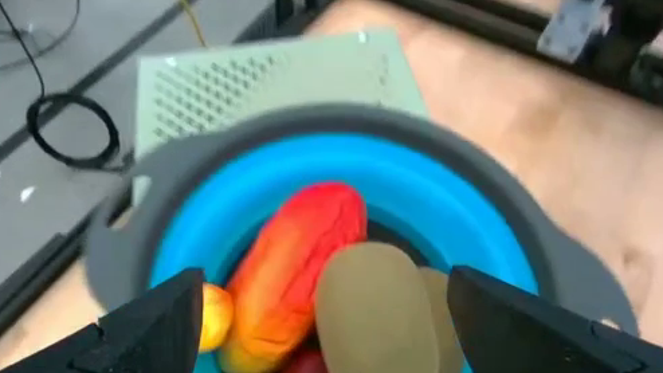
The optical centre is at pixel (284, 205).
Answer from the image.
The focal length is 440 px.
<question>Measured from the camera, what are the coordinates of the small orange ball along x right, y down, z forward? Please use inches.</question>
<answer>(-1.2, 1.7, 8.0)</answer>
